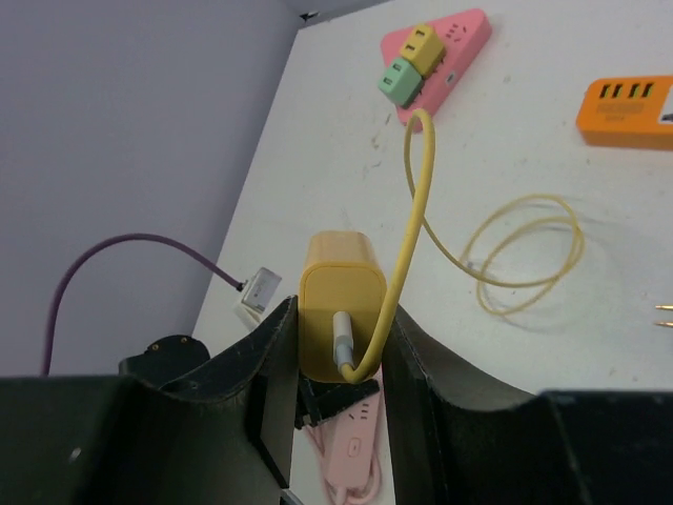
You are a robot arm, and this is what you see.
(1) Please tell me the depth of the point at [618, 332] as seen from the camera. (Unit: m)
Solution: Roughly 0.326 metres.
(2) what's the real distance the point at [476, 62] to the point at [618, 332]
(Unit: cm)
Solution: Roughly 34.0 centimetres in a straight line.
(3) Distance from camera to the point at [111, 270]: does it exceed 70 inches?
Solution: No.
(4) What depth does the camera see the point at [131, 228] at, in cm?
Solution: It's 68.7 centimetres away.
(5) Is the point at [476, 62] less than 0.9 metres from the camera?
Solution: Yes.
